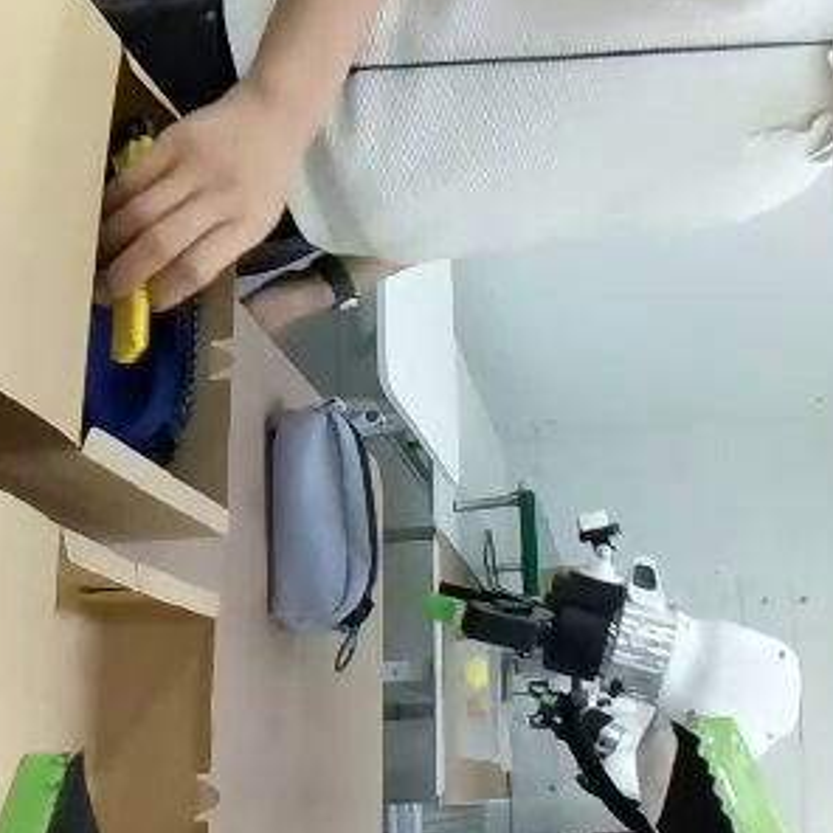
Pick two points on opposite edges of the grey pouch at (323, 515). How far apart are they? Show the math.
Physical span ≈ 21.9 cm
Edge pixels: (323, 403), (323, 631)
Span in pixels = 631 - 403 = 228 px
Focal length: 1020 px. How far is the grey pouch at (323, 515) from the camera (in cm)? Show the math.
Distance from the camera = focal length · physical span / span in pixels = 1020 · 21.9 / 228 = 98.0 cm
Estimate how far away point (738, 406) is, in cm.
386.8
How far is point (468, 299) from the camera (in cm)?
342.0
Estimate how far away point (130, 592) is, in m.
0.53
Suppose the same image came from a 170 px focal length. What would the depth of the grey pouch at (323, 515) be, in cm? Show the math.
Distance from the camera = focal length · physical span / span in pixels = 170 · 21.9 / 228 = 16.3 cm
